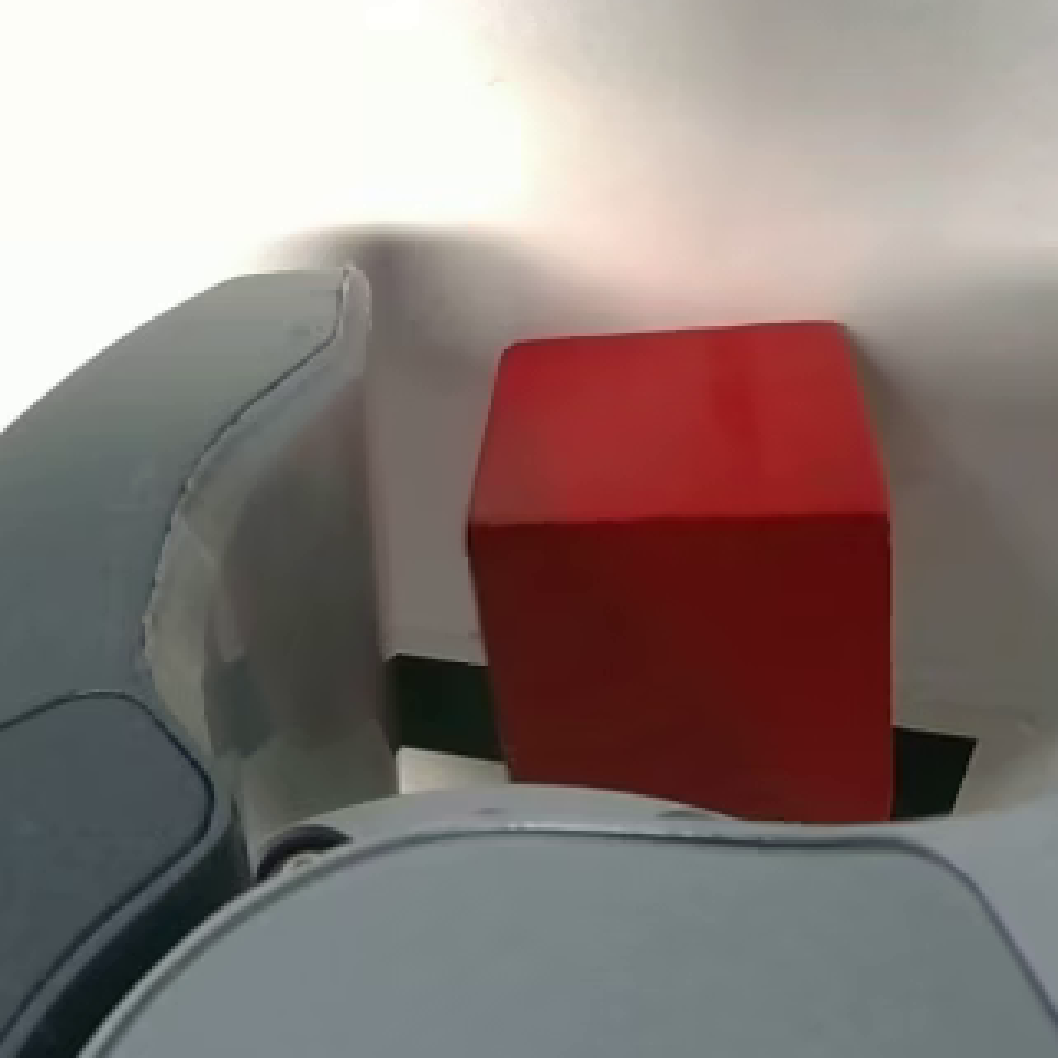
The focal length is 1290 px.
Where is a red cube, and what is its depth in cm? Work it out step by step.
Position in the image: (680, 512)
Endpoints: (476, 580), (888, 570)
Span in the image = √((888 − 476)² + (580 − 570)²) = 412 px
Actual span ≈ 3.9 cm
Depth = focal length × actual span / span in the image = 1290 × 3.9 / 412 = 12.2 cm
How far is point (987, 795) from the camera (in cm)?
17.9
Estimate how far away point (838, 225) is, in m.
0.14
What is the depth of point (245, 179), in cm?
15.7
